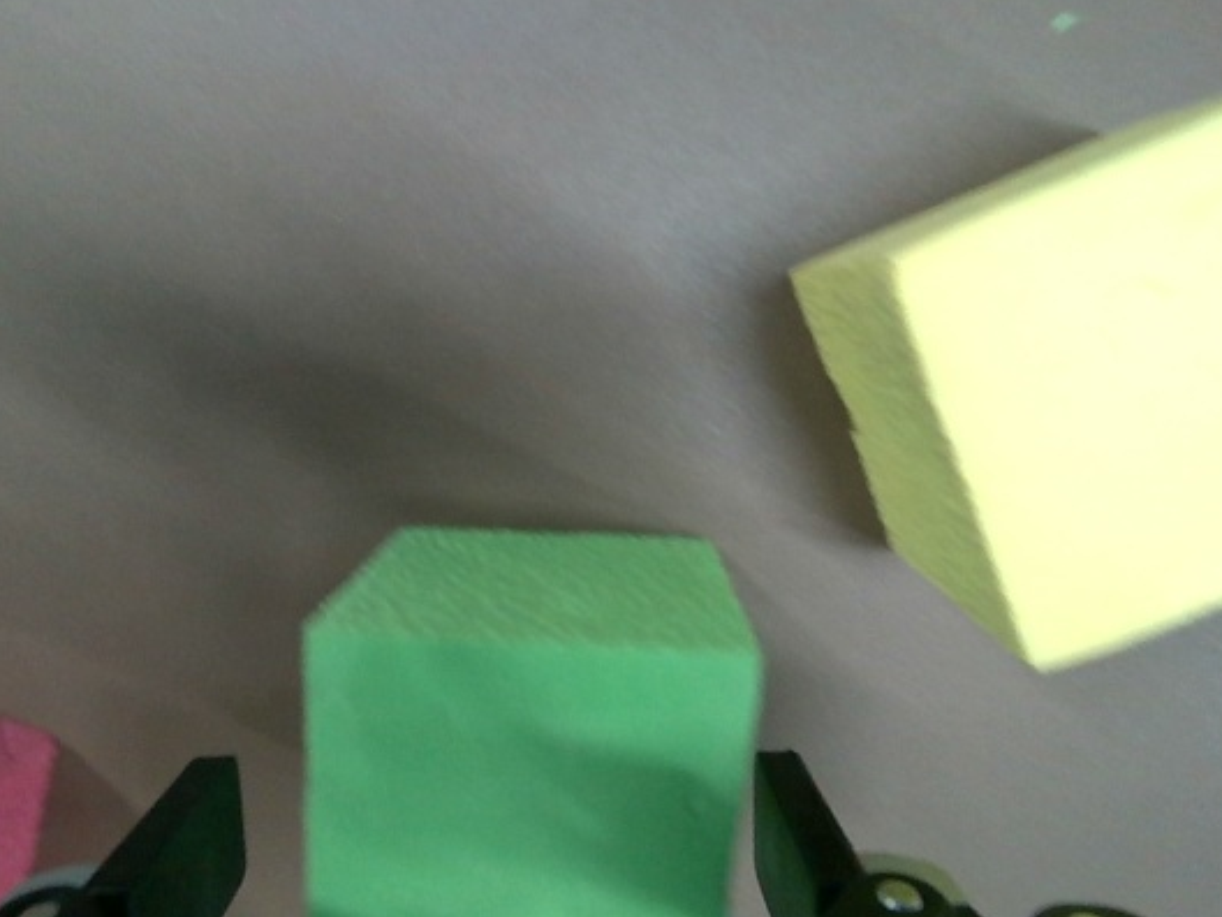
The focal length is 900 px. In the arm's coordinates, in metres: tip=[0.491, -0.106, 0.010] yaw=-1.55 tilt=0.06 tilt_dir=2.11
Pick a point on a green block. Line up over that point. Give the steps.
Green block: at (531, 786)
Spot straight below the gripper: (499, 767)
Offset right in the image ~ 0.010 m
Offset up in the image ~ 0.024 m (measured in the arm's xy plane; from this camera angle, the point appears below the landing spot)
Image right, in the arm's axes = (cos(yaw), sin(yaw)) = (cos(-1.55), sin(-1.55)) = (0.021, -1.000)
Image up, in the arm's axes = (-sin(yaw), cos(yaw)) = (1.000, 0.021)
Move = offset right * image right + offset up * image up = 0.010 * (0.021, -1.000) + 0.024 * (1.000, 0.021) = (0.024, -0.009) m
Target = tip + move = (0.491, -0.106) + (0.024, -0.009) = (0.515, -0.115) m
Length of the move = sqrt(0.024**2 + (-0.009)**2) = 0.026 m
Already lined up (within 0.02 m)? 0.026 >= 0.02, so no
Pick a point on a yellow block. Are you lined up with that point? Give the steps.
Yellow block: at (1075, 404)
Spot straight below the gripper: (499, 767)
Offset right in the image ~ 0.076 m
Offset up in the image ~ 0.071 m
Image right, in the arm's axes = (cos(yaw), sin(yaw)) = (cos(-1.55), sin(-1.55)) = (0.021, -1.000)
Image up, in the arm's axes = (-sin(yaw), cos(yaw)) = (1.000, 0.021)
Move = offset right * image right + offset up * image up = 0.076 * (0.021, -1.000) + 0.071 * (1.000, 0.021) = (0.073, -0.075) m
Target = tip + move = (0.491, -0.106) + (0.073, -0.075) = (0.564, -0.181) m
Length of the move = sqrt(0.073**2 + (-0.075)**2) = 0.105 m
Lined up (within 0.02 m)? 0.105 >= 0.02, so no
